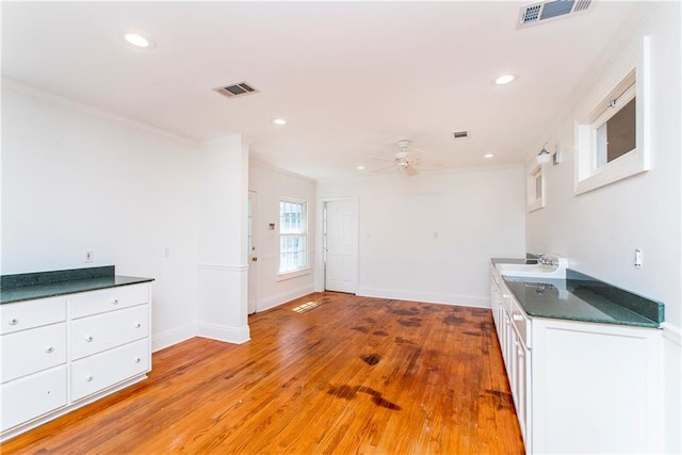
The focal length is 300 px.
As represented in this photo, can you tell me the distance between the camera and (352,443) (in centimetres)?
194

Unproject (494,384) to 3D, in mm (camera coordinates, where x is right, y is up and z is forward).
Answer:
(1402, -1427, 2703)

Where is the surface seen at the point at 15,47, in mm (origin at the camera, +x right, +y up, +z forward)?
(-2152, 1190, 1962)

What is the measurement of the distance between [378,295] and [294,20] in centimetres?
527

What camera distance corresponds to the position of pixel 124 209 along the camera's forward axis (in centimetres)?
316

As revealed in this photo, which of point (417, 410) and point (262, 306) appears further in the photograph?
point (262, 306)

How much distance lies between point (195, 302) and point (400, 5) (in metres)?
3.91

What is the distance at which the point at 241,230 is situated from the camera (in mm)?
3717

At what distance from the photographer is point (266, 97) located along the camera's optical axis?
2633 mm

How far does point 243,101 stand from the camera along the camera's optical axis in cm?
273

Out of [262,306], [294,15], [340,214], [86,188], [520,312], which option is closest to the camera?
[294,15]

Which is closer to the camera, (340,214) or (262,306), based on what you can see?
(262,306)

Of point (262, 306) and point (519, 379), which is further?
point (262, 306)

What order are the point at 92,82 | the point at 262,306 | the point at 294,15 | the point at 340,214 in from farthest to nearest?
the point at 340,214 > the point at 262,306 > the point at 92,82 > the point at 294,15

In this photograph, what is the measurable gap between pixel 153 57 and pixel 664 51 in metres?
2.94

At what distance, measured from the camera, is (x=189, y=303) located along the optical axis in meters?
3.86

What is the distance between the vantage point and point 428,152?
14.5 ft

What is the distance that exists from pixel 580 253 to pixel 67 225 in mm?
4574

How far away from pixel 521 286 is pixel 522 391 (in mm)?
876

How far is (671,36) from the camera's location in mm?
1407

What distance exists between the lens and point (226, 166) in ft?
12.4

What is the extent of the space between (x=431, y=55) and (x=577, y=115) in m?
1.56

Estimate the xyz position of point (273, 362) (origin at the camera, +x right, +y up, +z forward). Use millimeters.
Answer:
(-712, -1424, 3123)
